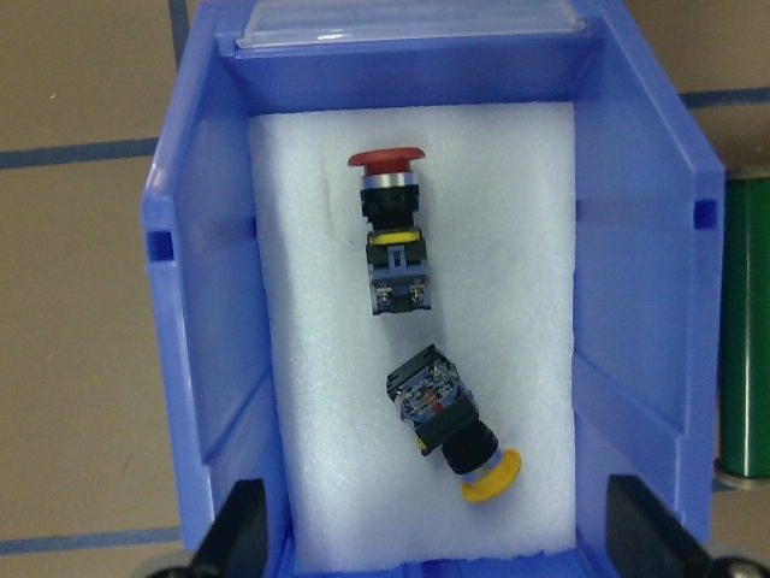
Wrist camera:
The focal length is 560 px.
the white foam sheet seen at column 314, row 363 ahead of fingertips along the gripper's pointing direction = 15.1cm
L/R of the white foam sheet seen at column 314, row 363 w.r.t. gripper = left
